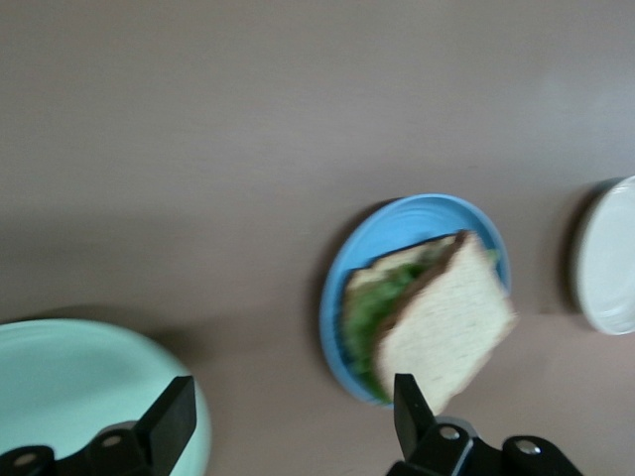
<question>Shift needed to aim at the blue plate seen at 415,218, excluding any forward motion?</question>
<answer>Just 9.6 centimetres right and 6.7 centimetres up.</answer>
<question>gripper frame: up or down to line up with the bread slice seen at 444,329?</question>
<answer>Move down.</answer>
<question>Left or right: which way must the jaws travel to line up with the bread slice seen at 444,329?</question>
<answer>Confirmed: right.</answer>
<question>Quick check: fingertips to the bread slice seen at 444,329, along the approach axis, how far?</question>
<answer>15.5 centimetres or so.</answer>
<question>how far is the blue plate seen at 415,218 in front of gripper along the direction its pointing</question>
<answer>I'd say 19.1 centimetres.</answer>
